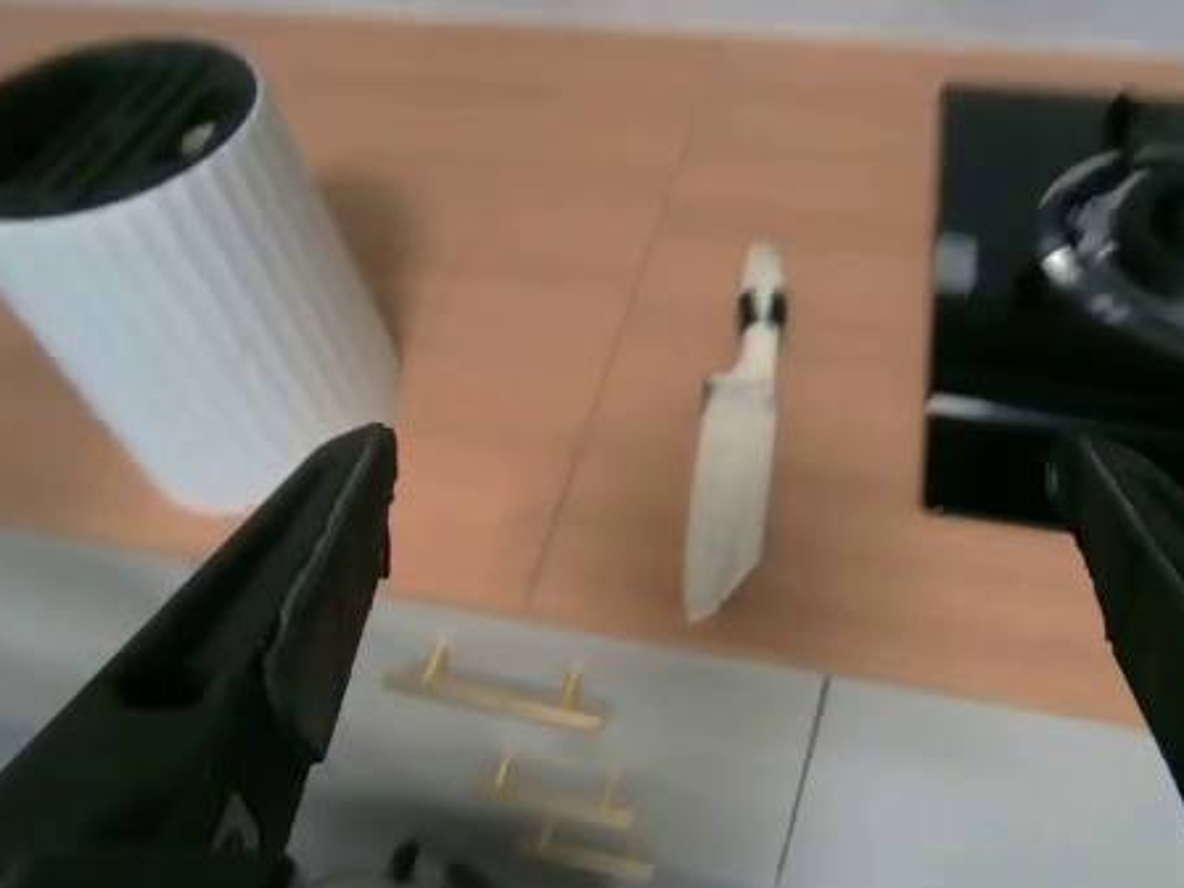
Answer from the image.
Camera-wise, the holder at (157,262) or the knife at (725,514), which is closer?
the holder

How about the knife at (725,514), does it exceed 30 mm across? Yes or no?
yes

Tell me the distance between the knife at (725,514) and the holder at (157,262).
282 mm

